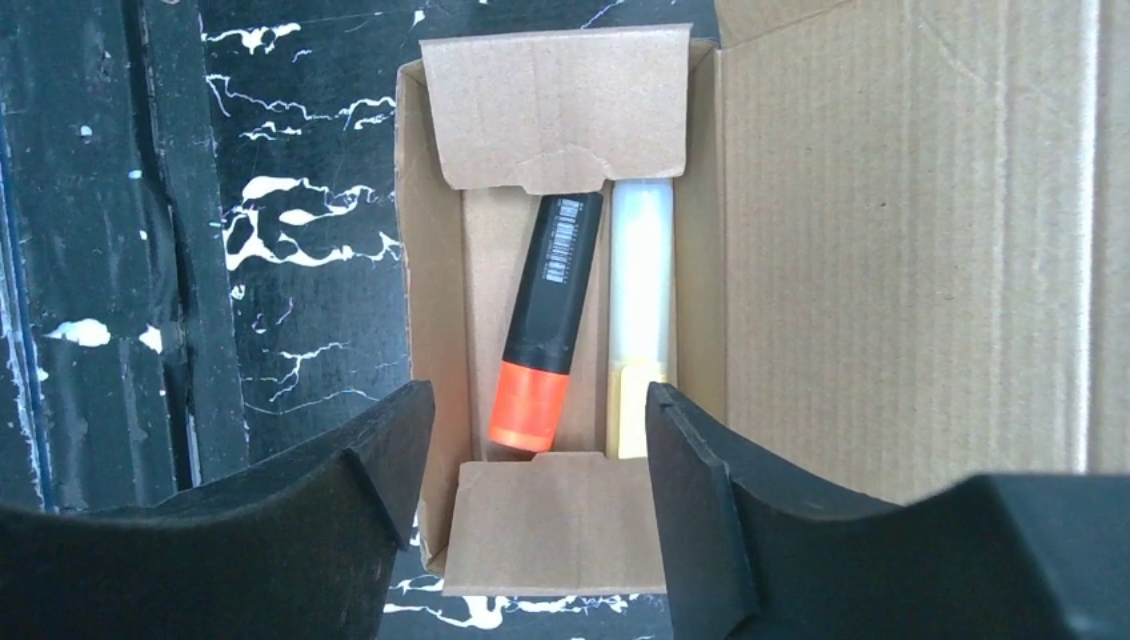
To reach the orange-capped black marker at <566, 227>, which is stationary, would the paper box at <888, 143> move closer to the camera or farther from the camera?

farther

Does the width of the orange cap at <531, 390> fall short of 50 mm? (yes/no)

yes

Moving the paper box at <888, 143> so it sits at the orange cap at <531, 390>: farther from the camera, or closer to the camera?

farther

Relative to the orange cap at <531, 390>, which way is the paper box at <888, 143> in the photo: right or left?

right

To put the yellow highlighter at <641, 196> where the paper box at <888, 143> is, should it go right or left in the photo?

right

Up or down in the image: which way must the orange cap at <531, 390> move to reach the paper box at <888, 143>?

up

